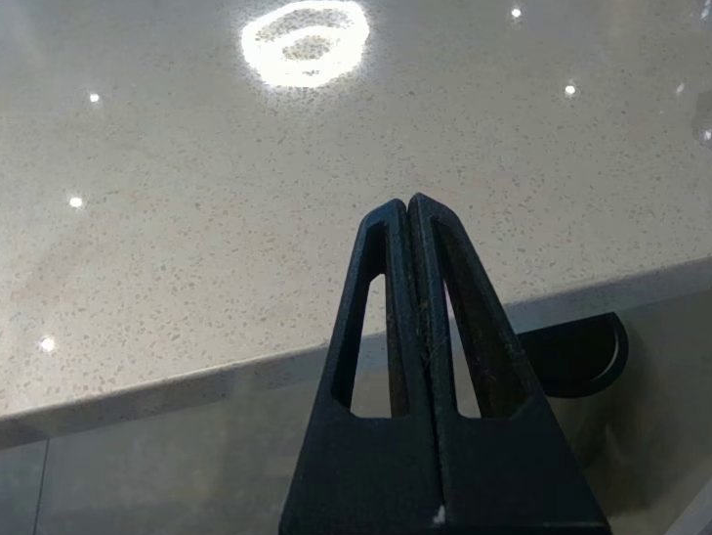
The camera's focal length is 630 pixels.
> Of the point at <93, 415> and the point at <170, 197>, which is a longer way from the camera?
Looks like the point at <170, 197>.
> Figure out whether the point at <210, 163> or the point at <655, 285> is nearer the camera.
Pretty sure it's the point at <655, 285>.
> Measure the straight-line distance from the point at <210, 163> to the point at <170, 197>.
About 1.6 inches, straight-line.
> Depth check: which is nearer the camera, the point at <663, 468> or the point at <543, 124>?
I'd say the point at <543, 124>.
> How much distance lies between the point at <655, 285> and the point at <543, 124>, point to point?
About 5.8 inches, straight-line.
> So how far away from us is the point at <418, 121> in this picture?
The camera is 18.5 inches from the point at <418, 121>.
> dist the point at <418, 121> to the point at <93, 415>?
About 11.9 inches, straight-line.
